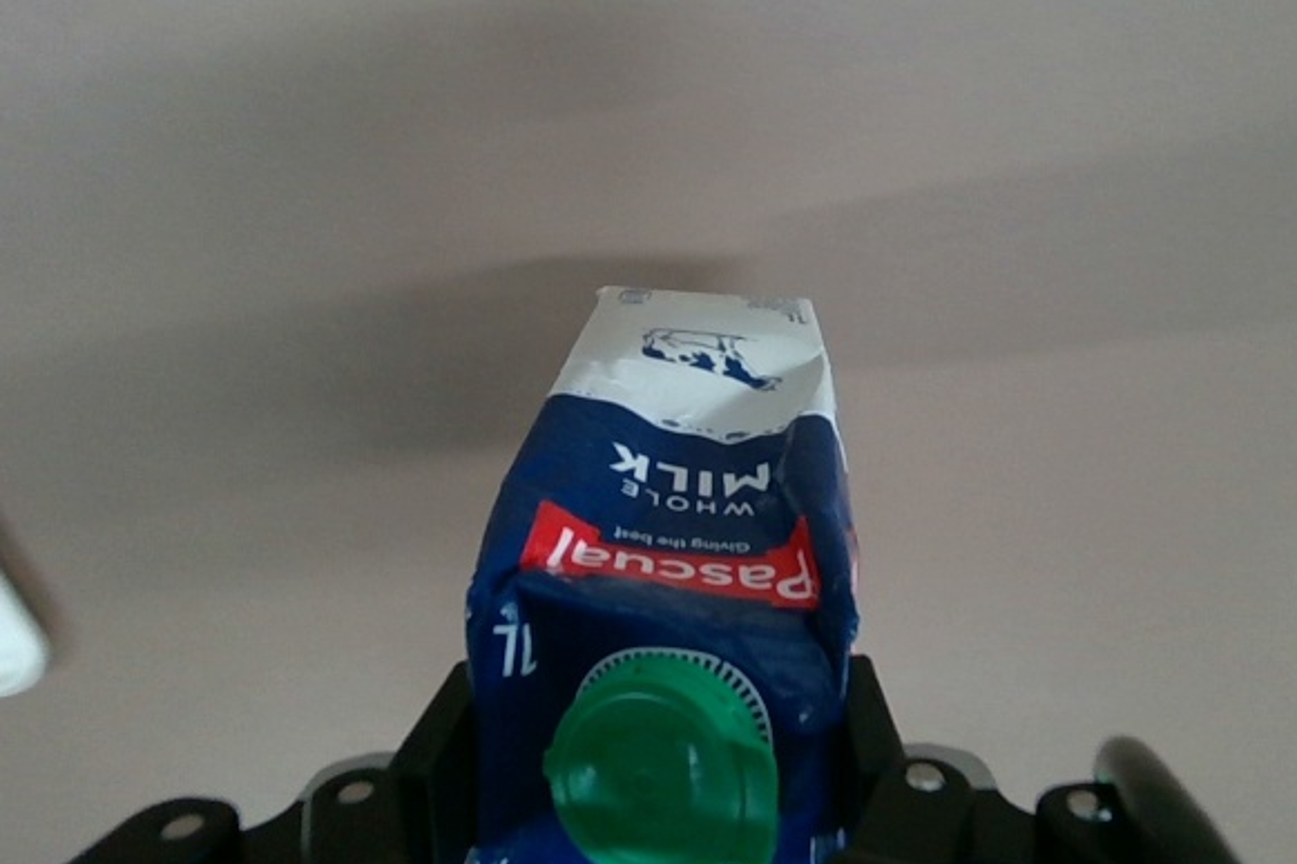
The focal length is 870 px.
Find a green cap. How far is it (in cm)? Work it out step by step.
Location: (661, 775)
Edge pixels: (553, 789), (772, 747)
Span in the image = √((772 − 553)² + (789 − 747)²) = 223 px
Actual span ≈ 3.4 cm
Depth = focal length × actual span ÷ span in the image = 870 × 3.4 ÷ 223 = 13.3 cm
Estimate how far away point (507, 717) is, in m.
0.14
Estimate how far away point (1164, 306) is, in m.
0.40
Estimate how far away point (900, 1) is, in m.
0.34
